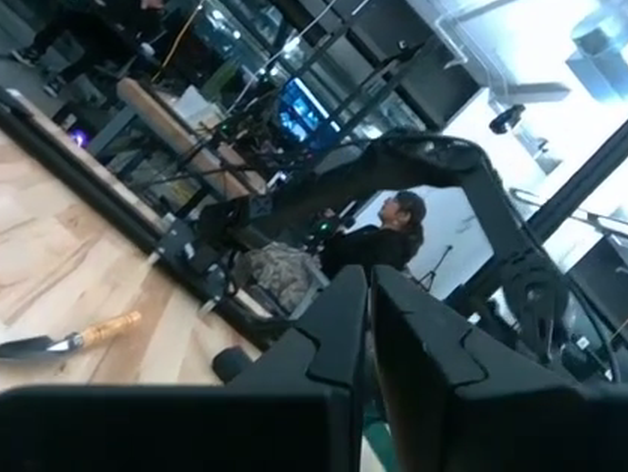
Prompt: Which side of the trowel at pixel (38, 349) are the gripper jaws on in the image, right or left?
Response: right

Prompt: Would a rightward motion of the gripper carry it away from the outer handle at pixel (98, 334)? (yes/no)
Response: Yes.

